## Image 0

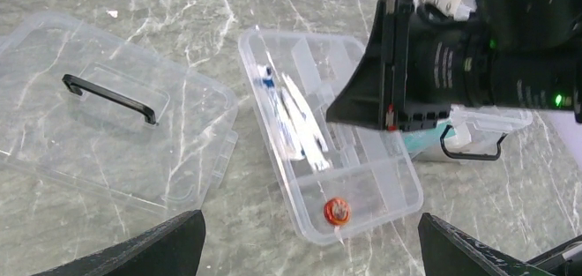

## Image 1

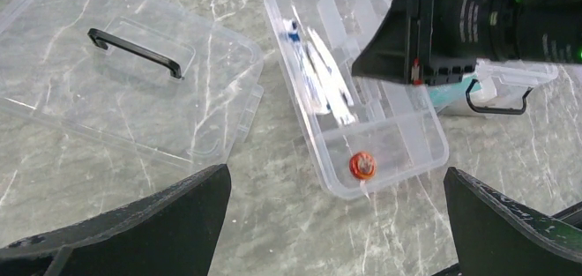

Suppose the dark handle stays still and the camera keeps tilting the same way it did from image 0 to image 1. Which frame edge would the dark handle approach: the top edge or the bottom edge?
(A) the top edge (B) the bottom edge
A
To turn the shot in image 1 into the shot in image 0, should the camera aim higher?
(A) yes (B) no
A
